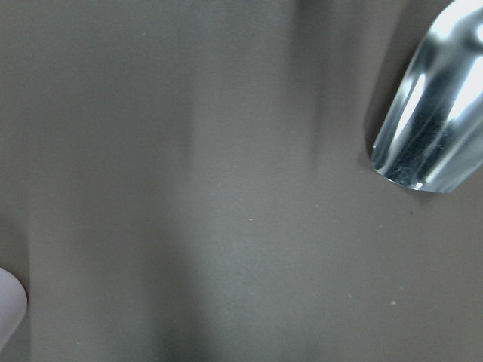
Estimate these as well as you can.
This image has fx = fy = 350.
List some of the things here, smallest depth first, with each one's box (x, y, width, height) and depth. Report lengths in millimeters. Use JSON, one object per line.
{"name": "shiny metal scoop", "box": [371, 0, 112, 192], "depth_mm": 249}
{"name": "white cylindrical object", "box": [0, 268, 27, 83], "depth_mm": 268}

